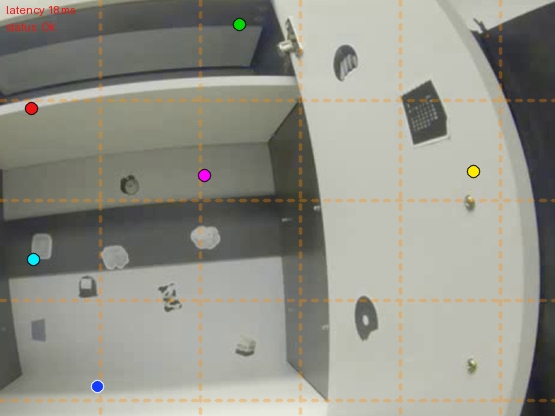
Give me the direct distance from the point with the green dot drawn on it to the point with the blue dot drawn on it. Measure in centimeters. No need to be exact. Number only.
69
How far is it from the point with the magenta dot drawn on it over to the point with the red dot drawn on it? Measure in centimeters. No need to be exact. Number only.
33
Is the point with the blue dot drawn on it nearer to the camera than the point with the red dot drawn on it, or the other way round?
point with the red dot drawn on it
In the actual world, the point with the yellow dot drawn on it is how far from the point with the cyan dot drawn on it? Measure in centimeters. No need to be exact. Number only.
64
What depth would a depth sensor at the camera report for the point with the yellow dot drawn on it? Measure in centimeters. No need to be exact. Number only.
19
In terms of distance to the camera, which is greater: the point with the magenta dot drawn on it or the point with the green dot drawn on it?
point with the magenta dot drawn on it
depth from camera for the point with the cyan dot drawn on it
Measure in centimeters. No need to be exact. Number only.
55
